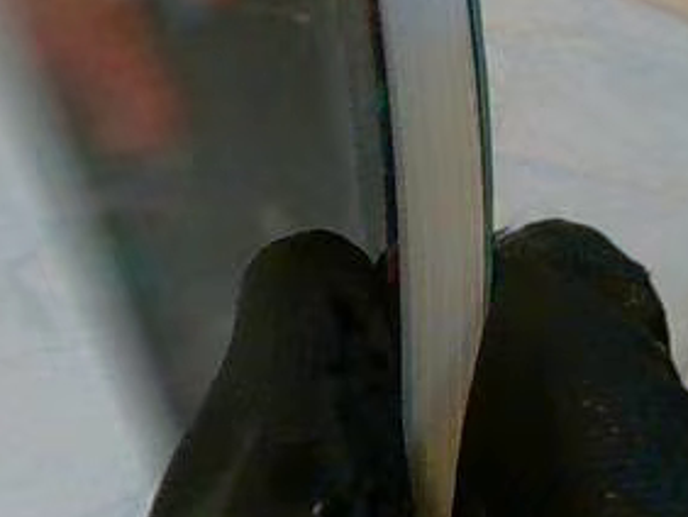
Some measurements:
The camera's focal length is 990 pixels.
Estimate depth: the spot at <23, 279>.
36.5 cm
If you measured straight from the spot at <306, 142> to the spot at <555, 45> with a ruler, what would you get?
37.2 cm
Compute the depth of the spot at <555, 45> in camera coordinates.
45.6 cm
